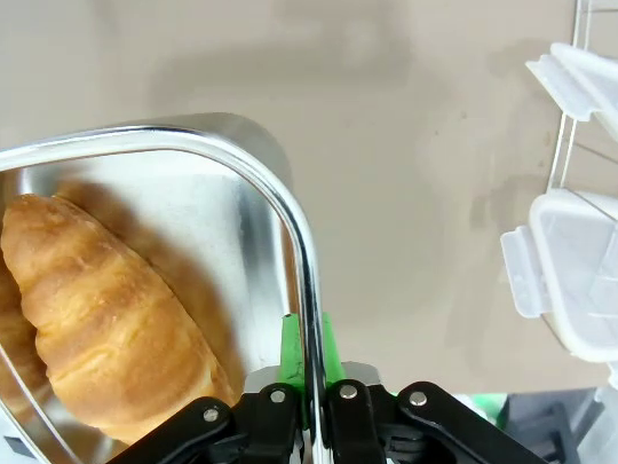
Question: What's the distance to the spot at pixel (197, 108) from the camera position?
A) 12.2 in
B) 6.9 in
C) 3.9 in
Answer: A

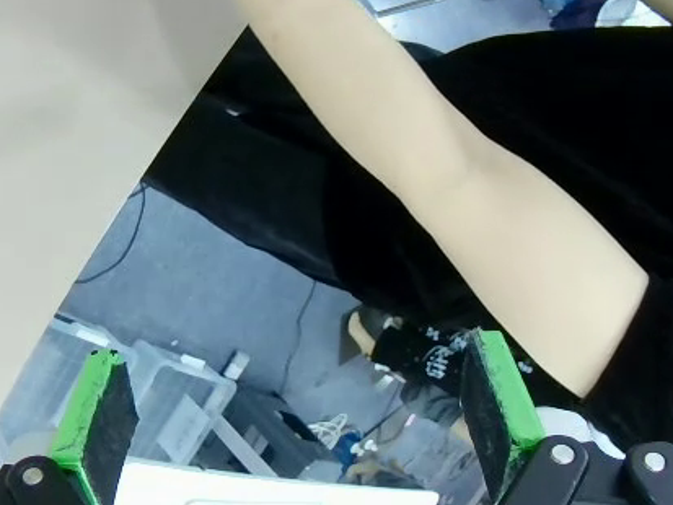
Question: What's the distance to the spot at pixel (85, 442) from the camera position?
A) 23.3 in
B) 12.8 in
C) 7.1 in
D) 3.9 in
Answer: D

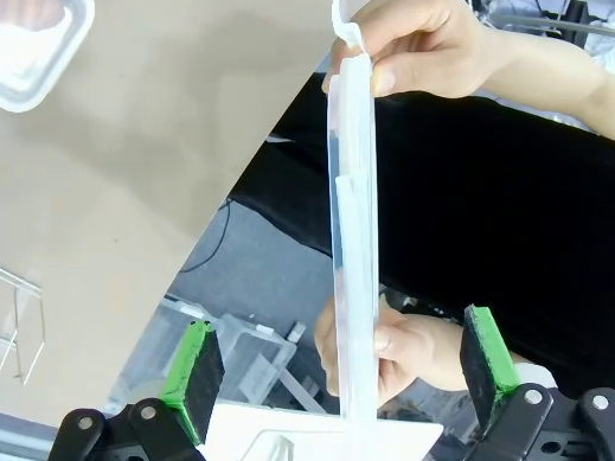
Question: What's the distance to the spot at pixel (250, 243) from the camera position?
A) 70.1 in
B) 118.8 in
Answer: A

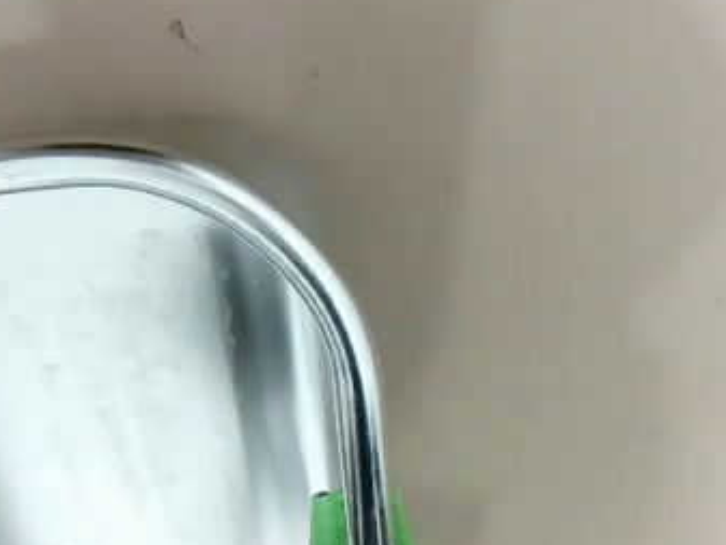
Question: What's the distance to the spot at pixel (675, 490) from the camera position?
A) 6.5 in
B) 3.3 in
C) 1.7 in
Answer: A

